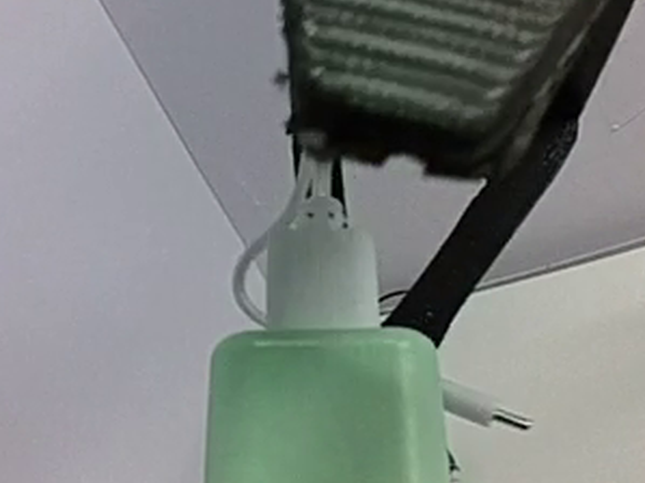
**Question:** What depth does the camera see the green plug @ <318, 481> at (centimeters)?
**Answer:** 7.1 cm

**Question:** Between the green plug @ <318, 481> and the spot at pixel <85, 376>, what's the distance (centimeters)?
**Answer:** 60.4 cm

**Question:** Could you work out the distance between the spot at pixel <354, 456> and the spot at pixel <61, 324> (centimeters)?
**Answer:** 59.8 cm

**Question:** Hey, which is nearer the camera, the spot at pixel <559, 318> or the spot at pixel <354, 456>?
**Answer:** the spot at pixel <354, 456>

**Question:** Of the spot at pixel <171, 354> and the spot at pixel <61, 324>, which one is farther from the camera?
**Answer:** the spot at pixel <171, 354>

